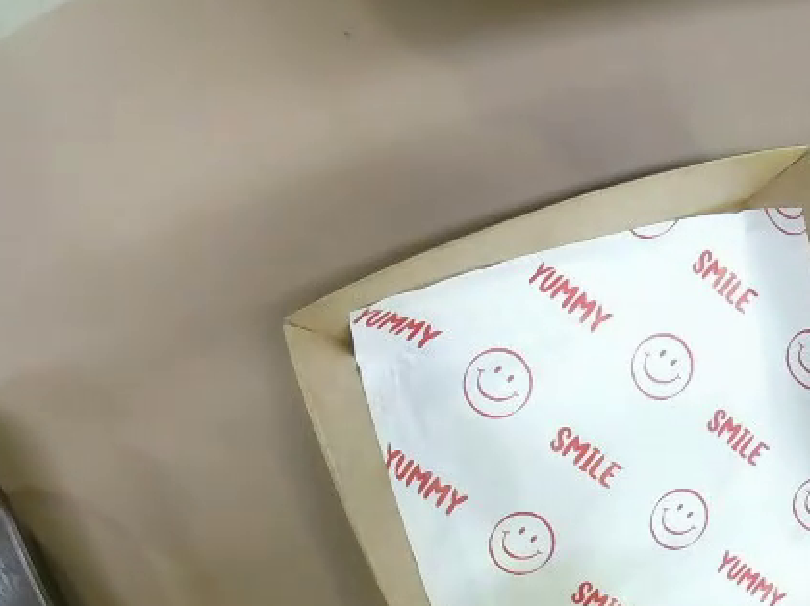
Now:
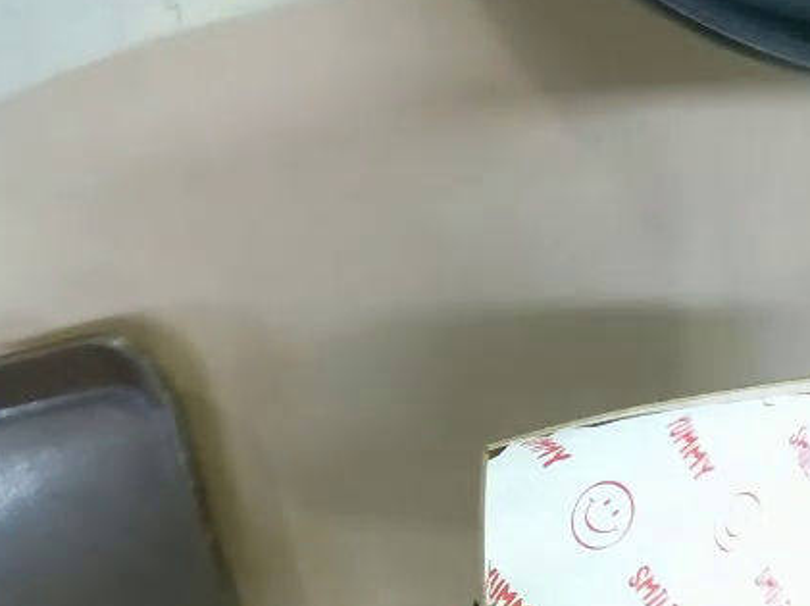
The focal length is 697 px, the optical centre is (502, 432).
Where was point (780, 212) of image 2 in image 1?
[746, 111]
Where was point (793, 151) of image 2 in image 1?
[744, 34]
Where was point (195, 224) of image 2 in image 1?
[6, 275]
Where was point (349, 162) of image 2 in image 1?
[172, 154]
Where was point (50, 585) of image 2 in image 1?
out of view
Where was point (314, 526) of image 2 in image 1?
out of view
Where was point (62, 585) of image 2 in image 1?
out of view
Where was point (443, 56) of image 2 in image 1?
out of view
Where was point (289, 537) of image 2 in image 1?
out of view
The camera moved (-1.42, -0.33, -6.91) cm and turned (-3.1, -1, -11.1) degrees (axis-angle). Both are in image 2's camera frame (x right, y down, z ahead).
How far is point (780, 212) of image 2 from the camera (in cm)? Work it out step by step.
In image 1: (746, 111)
Lens distortion: too large to triangulate
Estimated depth ≈ 24.1 cm
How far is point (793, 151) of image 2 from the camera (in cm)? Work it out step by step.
In image 1: (744, 34)
Lens distortion: too large to triangulate
Estimated depth ≈ 23.6 cm
